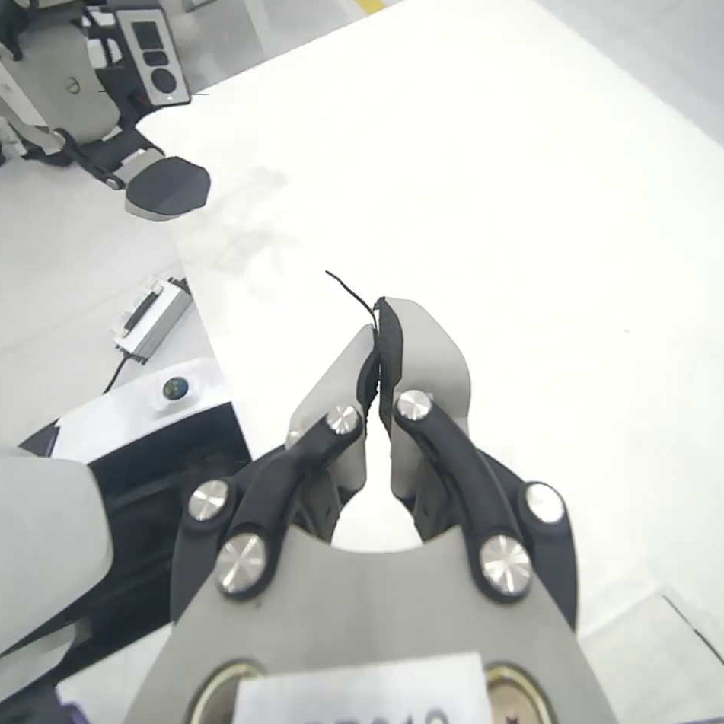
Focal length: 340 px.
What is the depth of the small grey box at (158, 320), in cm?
86.2
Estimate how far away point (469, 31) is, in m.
0.440
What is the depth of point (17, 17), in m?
0.166
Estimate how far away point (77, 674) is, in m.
0.484
